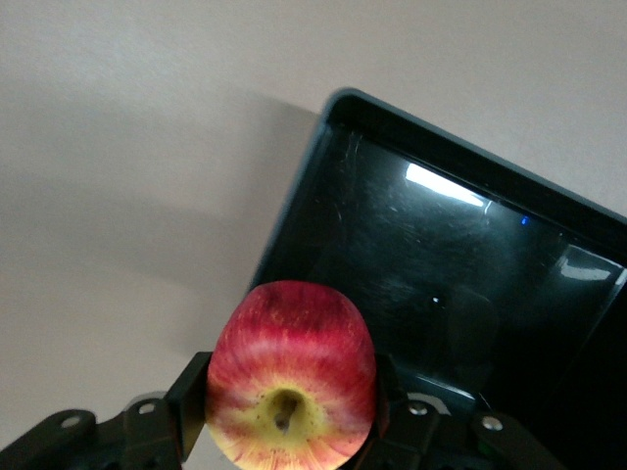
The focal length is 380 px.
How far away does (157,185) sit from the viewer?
0.327 m

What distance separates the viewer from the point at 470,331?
35.6cm

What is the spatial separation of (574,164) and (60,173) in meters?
0.443

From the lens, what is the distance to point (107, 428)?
4.34 inches

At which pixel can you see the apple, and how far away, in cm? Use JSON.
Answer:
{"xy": [291, 378], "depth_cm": 13.0}

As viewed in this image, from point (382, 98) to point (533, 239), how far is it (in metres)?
0.183

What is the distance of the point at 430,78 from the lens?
1.008 feet

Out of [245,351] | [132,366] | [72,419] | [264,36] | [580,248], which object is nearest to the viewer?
[72,419]

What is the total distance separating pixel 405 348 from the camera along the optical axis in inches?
14.16

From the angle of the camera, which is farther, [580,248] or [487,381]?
[487,381]

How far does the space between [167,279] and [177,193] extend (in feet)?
0.264

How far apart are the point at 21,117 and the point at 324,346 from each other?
33.9 cm

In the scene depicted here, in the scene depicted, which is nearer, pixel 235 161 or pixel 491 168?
pixel 491 168

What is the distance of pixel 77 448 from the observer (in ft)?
0.324

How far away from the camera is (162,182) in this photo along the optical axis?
0.326 meters

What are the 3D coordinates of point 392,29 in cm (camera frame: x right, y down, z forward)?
(6.0, -16.6, 29.9)

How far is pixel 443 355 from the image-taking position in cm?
36.2

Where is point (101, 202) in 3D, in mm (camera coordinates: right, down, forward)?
(-189, -32, 330)
